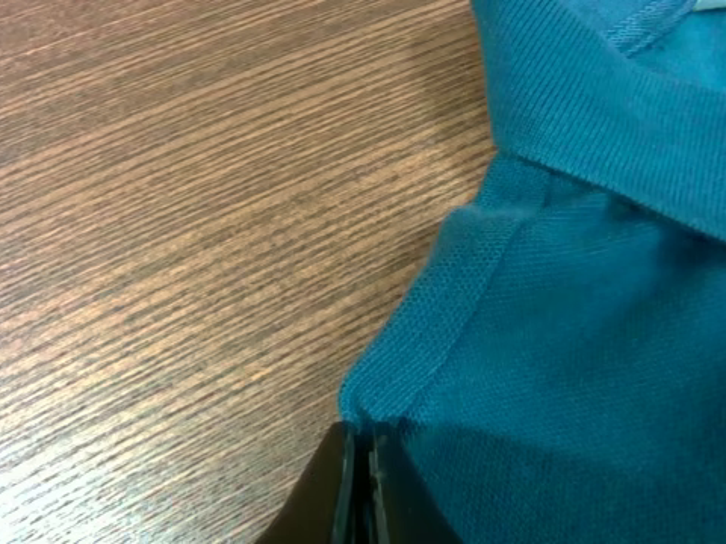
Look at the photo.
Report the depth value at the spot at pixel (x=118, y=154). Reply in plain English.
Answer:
The spot at pixel (x=118, y=154) appears at a camera distance of 0.13 m.
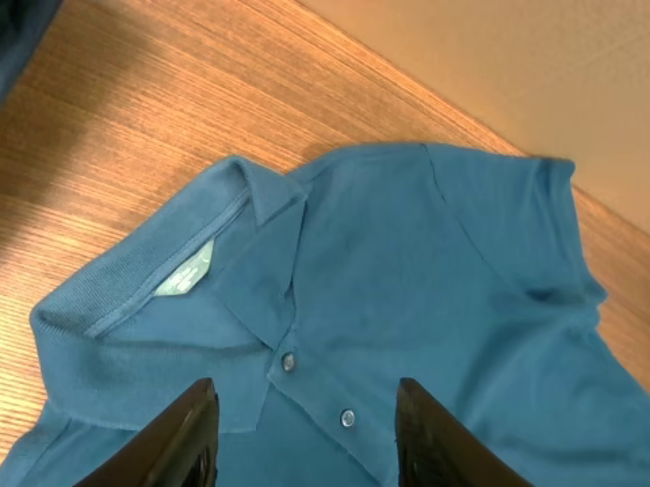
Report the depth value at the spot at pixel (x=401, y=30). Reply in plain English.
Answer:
The spot at pixel (x=401, y=30) appears at a camera distance of 0.37 m.
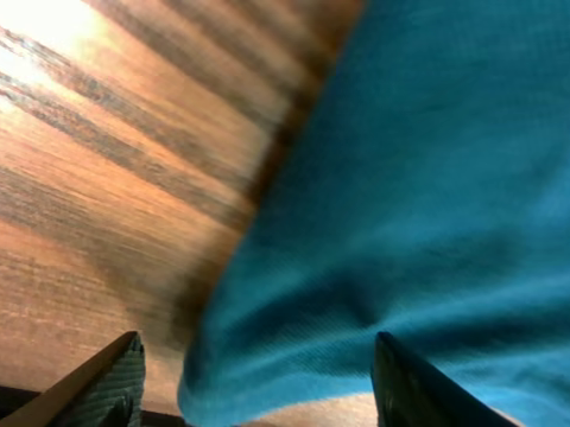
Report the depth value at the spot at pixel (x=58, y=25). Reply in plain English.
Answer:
The spot at pixel (x=58, y=25) appears at a camera distance of 0.05 m.
